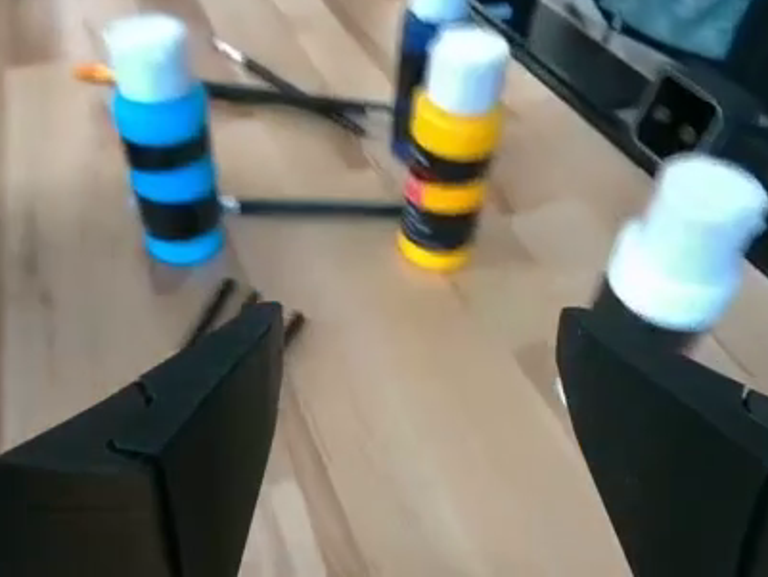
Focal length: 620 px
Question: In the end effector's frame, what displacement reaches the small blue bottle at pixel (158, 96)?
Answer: Left 3.2 inches, then up 1.1 inches, then forward 4.7 inches

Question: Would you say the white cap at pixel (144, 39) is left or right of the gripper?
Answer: Left

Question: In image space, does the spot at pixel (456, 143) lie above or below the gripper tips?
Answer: Above

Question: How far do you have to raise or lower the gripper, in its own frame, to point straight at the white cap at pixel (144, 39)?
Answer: Up 1.9 inches

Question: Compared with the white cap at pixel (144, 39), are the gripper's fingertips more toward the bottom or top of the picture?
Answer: Bottom

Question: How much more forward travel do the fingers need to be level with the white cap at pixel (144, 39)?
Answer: 4.6 inches

